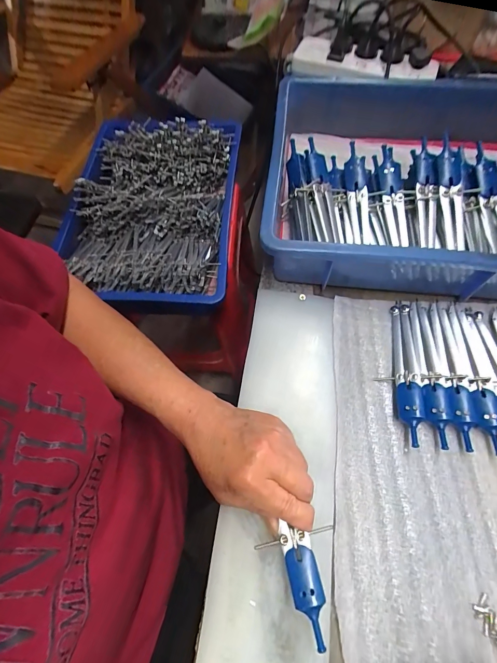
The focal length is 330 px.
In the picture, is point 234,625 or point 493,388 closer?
point 234,625

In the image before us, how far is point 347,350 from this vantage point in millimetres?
334

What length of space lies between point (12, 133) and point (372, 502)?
5.068ft

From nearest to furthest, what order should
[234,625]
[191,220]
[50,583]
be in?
1. [50,583]
2. [234,625]
3. [191,220]

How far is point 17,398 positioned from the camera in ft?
0.61

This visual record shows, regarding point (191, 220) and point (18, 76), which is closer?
point (191, 220)

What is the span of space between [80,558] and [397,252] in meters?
0.33

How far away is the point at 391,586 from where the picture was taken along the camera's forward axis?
25.2 cm

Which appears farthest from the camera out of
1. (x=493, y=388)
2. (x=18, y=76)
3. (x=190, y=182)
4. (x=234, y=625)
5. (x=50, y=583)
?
(x=18, y=76)

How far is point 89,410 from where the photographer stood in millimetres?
229

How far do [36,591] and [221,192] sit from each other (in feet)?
2.18

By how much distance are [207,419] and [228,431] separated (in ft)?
0.08

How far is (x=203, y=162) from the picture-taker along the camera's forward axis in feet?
2.12

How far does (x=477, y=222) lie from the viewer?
36.1 centimetres

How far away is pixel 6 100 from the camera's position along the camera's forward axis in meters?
1.29

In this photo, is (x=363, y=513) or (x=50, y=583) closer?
(x=50, y=583)

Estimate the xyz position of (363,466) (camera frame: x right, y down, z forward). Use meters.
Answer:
(0.101, 0.119, 0.290)

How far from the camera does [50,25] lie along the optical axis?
1.18 meters

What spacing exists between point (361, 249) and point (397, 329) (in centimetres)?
9.9

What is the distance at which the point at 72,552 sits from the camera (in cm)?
19.3

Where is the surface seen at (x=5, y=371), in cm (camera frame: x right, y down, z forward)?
(-13.7, 2.2, 18.6)

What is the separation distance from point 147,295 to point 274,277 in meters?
0.21

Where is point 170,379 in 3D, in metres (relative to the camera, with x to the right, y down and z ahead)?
(-0.068, 0.042, 0.288)
